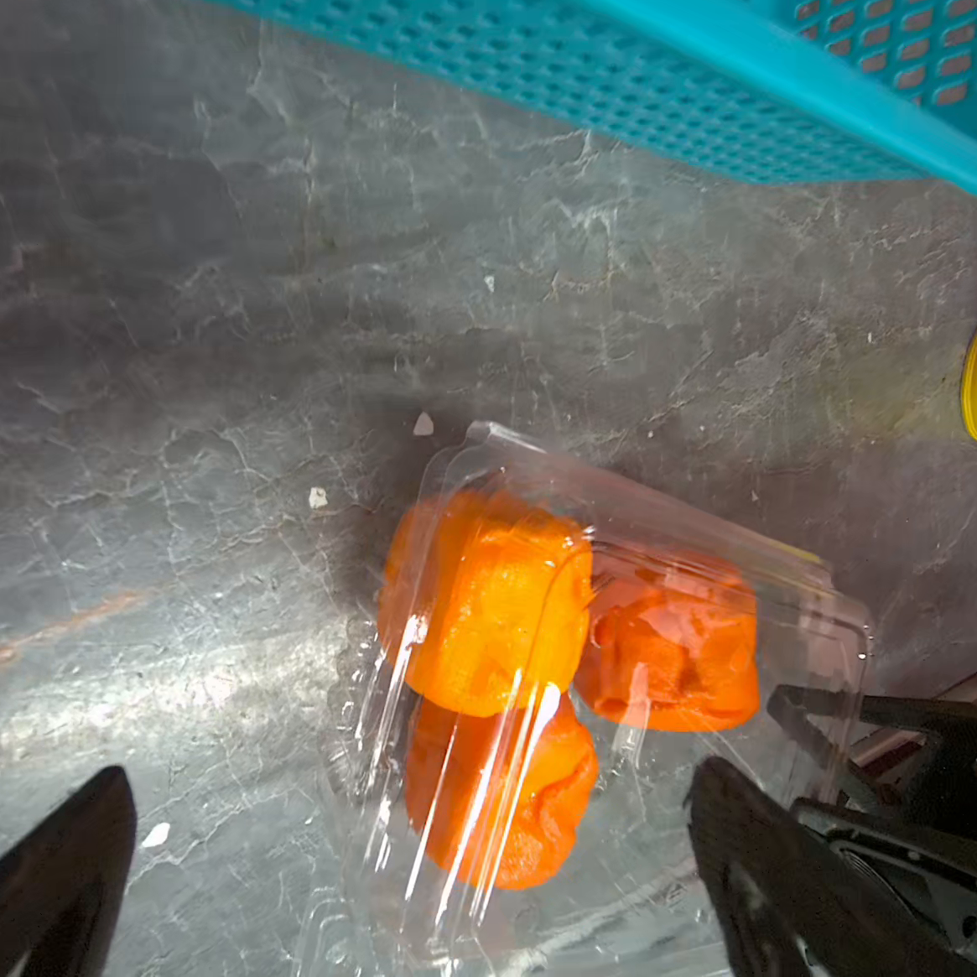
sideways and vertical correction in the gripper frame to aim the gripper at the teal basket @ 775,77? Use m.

Right: 0.088 metres and up: 0.106 metres.

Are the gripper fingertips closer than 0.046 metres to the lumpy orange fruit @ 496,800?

No.

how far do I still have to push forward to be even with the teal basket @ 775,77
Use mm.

100 millimetres.

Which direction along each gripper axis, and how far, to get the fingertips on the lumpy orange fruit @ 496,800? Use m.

Right: 0.027 metres, down: 0.084 metres and forward: 0.055 metres.

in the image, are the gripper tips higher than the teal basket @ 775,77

No.

